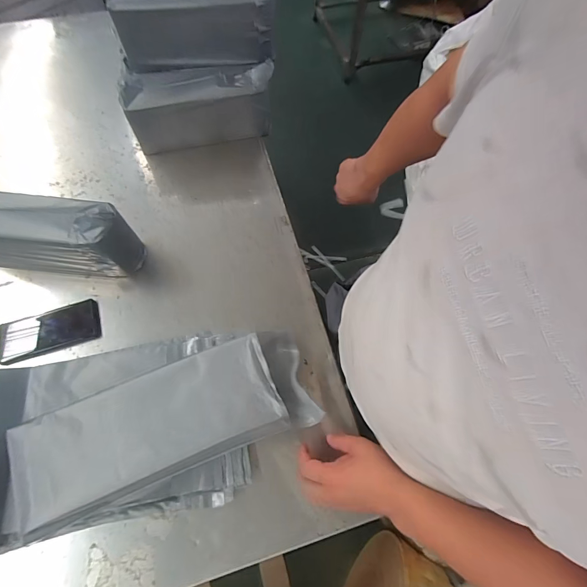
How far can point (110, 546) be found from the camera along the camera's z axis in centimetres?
53.4

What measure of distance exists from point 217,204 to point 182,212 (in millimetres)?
77

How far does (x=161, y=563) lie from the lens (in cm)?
53.1

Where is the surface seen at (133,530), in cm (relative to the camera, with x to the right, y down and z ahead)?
(-23.7, 34.6, 53.9)

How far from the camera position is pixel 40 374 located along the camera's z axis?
0.59 meters

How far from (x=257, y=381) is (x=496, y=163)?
1.323 feet

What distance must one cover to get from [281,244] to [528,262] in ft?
1.78

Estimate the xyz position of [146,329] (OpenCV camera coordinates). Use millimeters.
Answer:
(-277, 64, 651)

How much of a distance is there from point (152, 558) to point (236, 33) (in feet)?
3.03

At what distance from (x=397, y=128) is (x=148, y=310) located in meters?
0.54

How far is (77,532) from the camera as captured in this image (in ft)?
1.75

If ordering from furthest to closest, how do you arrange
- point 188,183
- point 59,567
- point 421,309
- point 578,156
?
point 188,183, point 59,567, point 421,309, point 578,156

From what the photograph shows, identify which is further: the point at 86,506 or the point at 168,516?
the point at 168,516

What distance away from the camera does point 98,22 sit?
95.8cm

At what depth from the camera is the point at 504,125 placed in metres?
0.22

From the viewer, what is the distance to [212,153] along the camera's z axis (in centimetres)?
79.5

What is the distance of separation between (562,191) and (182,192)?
2.325ft

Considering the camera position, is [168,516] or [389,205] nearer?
[168,516]

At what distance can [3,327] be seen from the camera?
0.63m

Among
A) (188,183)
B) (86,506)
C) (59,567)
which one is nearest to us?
(86,506)

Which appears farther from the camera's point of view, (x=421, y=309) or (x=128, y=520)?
(x=128, y=520)

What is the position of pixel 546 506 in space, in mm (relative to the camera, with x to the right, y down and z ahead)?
(161, 135, 236)

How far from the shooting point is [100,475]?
46.2cm
